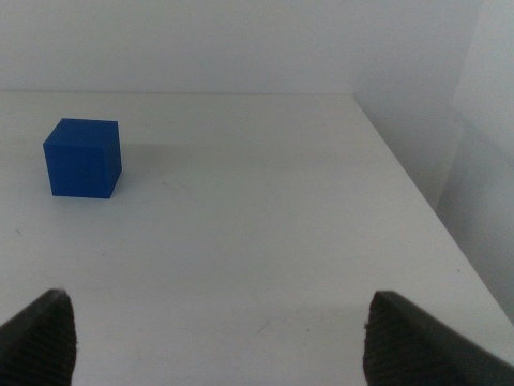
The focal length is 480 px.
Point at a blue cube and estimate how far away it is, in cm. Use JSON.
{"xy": [81, 145], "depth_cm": 39.9}
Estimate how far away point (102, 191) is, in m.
0.427
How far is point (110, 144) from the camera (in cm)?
42.0
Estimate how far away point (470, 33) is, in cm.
60.1
